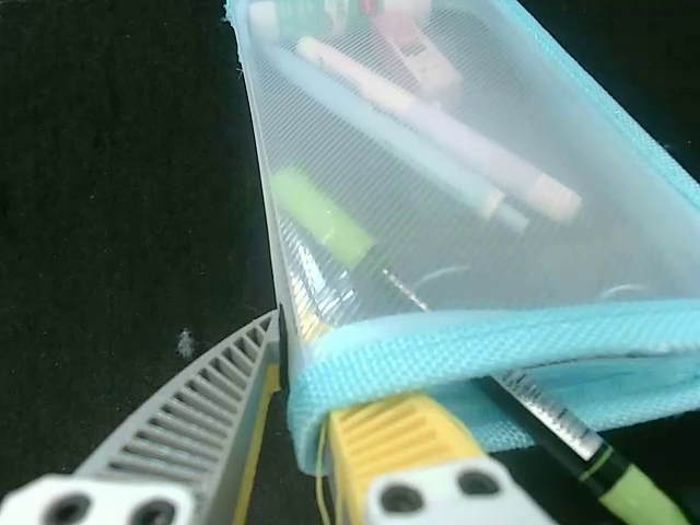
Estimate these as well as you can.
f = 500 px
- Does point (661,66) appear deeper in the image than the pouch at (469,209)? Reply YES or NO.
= YES
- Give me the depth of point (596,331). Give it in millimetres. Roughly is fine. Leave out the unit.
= 114
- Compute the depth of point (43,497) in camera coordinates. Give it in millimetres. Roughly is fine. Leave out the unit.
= 71
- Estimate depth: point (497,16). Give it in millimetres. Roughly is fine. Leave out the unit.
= 263
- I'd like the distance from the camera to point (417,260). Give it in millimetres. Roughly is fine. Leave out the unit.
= 208
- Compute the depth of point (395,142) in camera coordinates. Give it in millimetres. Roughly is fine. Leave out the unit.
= 236
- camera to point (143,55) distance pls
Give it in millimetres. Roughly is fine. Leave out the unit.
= 271
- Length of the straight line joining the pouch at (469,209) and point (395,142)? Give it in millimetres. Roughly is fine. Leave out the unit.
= 48
